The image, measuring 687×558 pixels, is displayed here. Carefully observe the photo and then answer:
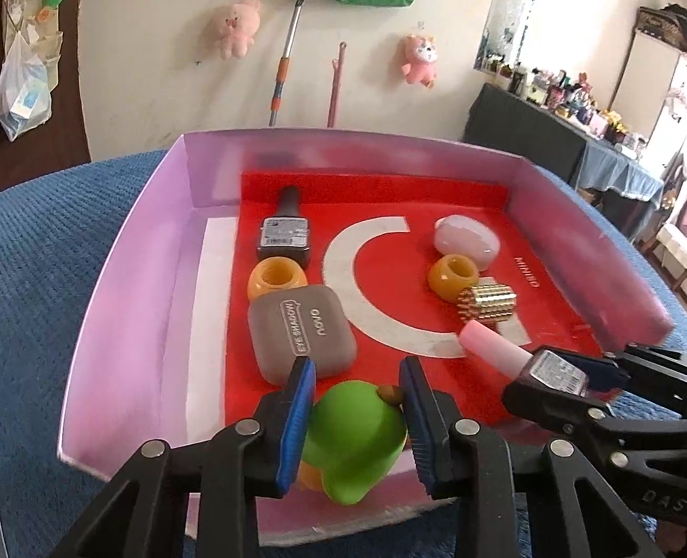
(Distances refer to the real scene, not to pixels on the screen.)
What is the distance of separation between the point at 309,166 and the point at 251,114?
113.1 centimetres

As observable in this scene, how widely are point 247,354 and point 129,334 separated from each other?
0.063m

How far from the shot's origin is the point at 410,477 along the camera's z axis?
0.394 feet

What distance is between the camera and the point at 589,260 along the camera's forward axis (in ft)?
0.675

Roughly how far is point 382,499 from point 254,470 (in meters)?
0.077

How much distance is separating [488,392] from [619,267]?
14.9 centimetres

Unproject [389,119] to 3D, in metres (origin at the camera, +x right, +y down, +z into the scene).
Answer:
(0.202, -0.720, 1.312)

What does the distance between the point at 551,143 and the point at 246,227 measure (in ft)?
4.139

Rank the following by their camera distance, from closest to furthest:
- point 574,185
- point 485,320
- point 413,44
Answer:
1. point 485,320
2. point 574,185
3. point 413,44

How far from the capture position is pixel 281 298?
0.509 ft

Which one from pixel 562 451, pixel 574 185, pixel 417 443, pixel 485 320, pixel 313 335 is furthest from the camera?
pixel 574 185

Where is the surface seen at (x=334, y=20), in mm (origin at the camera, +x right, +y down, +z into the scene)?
(-44, -991, 930)

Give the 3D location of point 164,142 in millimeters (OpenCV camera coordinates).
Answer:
(-753, -574, 1103)

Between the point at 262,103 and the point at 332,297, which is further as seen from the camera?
the point at 262,103

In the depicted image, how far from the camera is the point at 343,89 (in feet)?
3.795

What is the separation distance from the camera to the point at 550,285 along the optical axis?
23.2 centimetres

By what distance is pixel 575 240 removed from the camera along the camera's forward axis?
0.721 feet

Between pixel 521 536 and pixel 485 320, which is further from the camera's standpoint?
pixel 485 320

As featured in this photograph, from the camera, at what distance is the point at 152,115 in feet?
3.283

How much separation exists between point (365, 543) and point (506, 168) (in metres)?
0.319

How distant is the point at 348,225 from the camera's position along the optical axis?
0.246 metres

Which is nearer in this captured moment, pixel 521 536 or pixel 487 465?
pixel 487 465

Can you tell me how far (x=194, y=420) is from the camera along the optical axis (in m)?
0.127
